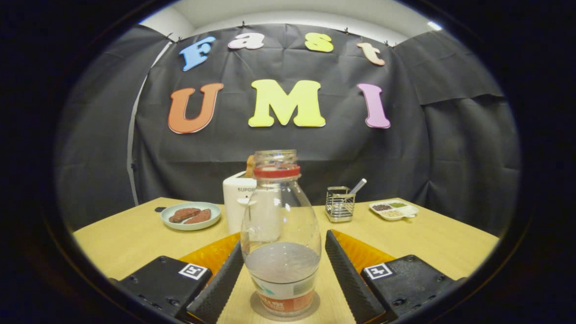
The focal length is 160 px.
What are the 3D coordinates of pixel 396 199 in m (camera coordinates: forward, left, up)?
(0.570, -0.479, -0.179)

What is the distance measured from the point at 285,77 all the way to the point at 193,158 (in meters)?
0.617

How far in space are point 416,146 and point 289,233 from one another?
0.985 metres

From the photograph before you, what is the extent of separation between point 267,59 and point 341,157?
0.703 meters

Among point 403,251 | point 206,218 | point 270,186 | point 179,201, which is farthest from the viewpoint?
point 179,201

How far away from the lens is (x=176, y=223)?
0.333m

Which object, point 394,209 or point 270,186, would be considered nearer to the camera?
point 270,186

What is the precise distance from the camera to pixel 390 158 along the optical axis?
0.697 meters

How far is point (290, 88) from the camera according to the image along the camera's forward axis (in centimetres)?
68.7

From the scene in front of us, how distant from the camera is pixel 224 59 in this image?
2.217ft

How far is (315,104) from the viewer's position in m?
0.684

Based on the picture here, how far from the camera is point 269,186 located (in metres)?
0.105

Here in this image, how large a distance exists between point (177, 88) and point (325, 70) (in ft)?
2.694

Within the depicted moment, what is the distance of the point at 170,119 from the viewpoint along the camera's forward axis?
636 mm

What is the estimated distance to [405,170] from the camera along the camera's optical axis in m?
0.703

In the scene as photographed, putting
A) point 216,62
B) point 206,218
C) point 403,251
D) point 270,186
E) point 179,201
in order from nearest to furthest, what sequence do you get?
point 270,186 < point 403,251 < point 206,218 < point 179,201 < point 216,62

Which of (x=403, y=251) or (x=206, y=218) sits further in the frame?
(x=206, y=218)

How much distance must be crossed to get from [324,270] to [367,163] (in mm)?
610

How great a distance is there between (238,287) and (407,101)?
1194mm

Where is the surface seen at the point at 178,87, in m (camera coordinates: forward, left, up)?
(0.652, 0.616, 0.502)

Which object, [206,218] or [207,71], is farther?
[207,71]

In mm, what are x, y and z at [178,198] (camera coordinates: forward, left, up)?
(630, 535, -193)

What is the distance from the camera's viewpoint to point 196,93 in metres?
0.656
